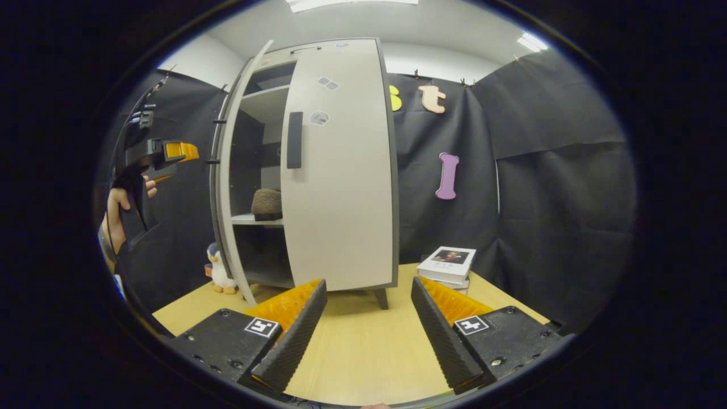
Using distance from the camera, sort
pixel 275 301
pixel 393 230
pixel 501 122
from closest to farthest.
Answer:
pixel 275 301
pixel 393 230
pixel 501 122

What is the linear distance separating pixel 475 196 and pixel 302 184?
0.961 metres

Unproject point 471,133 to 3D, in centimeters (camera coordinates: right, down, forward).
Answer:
(66.0, -52.9, 89.7)

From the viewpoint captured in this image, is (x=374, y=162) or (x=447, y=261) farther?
(x=447, y=261)

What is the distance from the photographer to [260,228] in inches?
25.68

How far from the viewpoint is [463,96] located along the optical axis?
2.850 ft

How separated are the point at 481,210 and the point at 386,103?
898 millimetres

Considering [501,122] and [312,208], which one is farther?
[501,122]

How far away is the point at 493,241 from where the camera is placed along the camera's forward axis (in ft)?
3.053

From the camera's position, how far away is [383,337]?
1.078 feet

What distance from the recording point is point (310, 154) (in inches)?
14.31

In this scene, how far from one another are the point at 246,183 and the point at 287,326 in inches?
25.55

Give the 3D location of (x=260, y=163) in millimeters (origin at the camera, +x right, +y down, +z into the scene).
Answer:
(-439, -216, 655)

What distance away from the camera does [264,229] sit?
0.685 metres

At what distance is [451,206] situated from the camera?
0.943m

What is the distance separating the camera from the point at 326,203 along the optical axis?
0.383 meters

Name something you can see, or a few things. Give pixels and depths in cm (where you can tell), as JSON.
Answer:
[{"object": "dark vertical handle", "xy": [294, 140], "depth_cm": 33.4}, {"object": "small penguin toy", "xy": [216, 270], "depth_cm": 47.2}, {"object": "shoe cabinet", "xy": [335, 165], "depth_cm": 37.9}, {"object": "wooden desk", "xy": [363, 347]}, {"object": "brownish shoe", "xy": [267, 203], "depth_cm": 37.9}]

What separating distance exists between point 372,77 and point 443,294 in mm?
547
